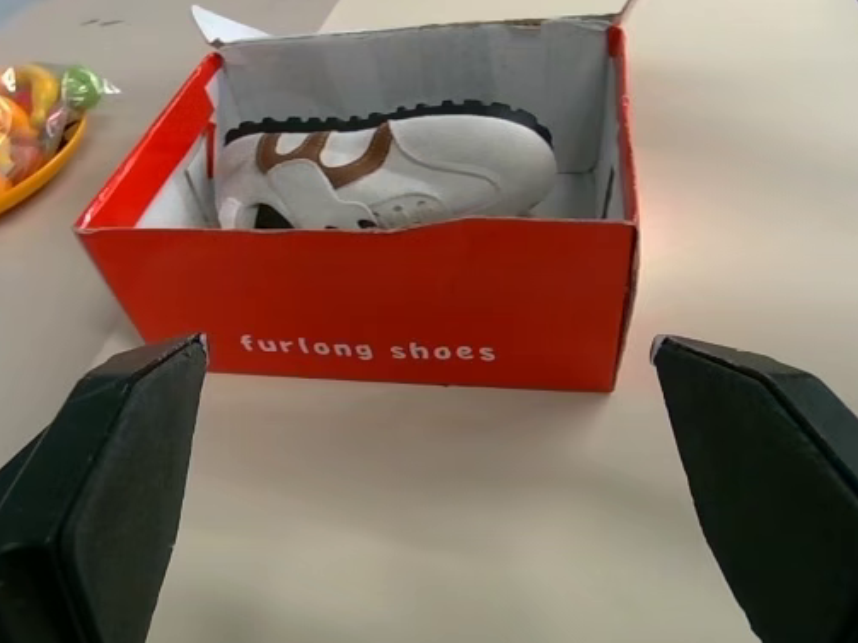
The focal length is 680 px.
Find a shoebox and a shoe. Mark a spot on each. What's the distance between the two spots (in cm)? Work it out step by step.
Shoebox: at (481, 302), depth ≈ 22.5 cm
Shoe: at (423, 166), depth ≈ 27.8 cm
Difference in the image plane ≈ 6.0 cm
Depth difference = 27.8 − 22.5 = 5.3 cm
Distance = √(difference in the image plane² + depth difference²) = √(6.0² + 5.3²) = 8.0 cm
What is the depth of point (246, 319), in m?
0.255
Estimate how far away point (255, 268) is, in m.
0.234
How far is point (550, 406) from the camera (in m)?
0.249
